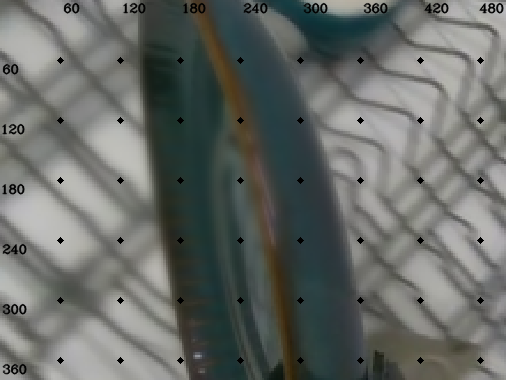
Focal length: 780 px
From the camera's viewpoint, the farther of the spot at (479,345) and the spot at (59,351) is the spot at (479,345).
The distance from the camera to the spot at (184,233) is 23 cm.
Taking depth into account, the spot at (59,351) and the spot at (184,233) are 22 cm apart.
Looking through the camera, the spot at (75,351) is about 42 cm away.
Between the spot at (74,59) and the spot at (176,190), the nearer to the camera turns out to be the spot at (176,190).
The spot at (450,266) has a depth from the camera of 50 cm.
